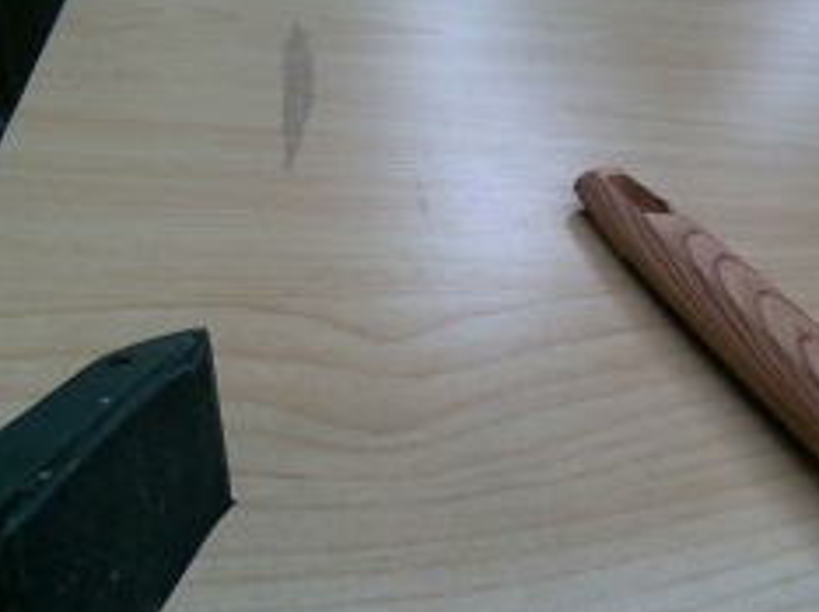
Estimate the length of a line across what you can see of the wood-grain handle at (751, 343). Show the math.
Actual size ~ 2.0 cm
Endpoints: (728, 367), (792, 302)
Size in pixels = sqrt((792 - 728)**2 + (367 - 302)**2) = 91 px
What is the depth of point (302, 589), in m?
0.125
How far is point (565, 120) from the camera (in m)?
0.248
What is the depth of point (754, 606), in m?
0.135
